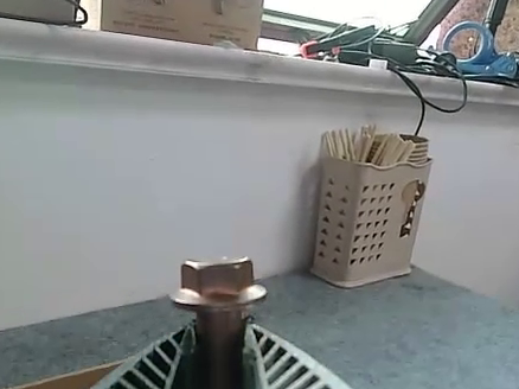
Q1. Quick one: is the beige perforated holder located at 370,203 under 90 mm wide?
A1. Nope.

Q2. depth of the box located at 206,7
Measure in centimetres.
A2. About 51 cm.

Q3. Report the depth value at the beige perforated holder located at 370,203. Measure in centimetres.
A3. About 60 cm.

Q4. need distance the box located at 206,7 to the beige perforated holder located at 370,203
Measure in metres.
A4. About 0.27 m.

